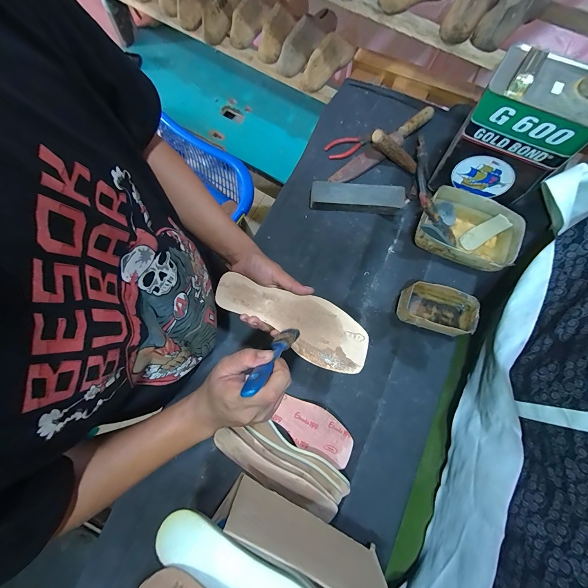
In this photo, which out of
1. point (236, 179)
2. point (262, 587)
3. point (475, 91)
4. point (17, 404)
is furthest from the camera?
point (236, 179)

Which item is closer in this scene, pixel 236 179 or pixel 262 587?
pixel 262 587

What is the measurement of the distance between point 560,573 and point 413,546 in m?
0.39

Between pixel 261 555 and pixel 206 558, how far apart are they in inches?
2.35

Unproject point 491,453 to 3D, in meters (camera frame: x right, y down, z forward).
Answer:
(0.424, 0.343, 0.604)

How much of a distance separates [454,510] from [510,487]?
0.566 ft

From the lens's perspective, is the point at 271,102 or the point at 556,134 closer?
the point at 556,134

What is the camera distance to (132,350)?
0.28m

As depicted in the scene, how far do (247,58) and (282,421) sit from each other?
90.3cm

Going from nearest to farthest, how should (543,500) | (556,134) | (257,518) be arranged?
(257,518), (556,134), (543,500)

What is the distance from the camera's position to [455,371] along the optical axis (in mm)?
889

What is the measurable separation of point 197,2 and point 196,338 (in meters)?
0.88

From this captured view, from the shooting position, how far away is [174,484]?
1.600 feet

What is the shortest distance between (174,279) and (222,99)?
0.96 m

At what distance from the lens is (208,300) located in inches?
16.95

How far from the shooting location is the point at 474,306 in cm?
51.0

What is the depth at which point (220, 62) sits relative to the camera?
1068 mm

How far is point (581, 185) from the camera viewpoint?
0.56 metres

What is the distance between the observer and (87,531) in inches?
27.61

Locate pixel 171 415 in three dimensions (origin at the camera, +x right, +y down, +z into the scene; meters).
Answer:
(-0.145, 0.143, 0.332)

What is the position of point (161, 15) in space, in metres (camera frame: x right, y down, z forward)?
(-0.363, -0.765, 0.772)

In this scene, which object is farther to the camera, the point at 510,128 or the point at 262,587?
the point at 510,128

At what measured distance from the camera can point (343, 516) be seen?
1.578ft
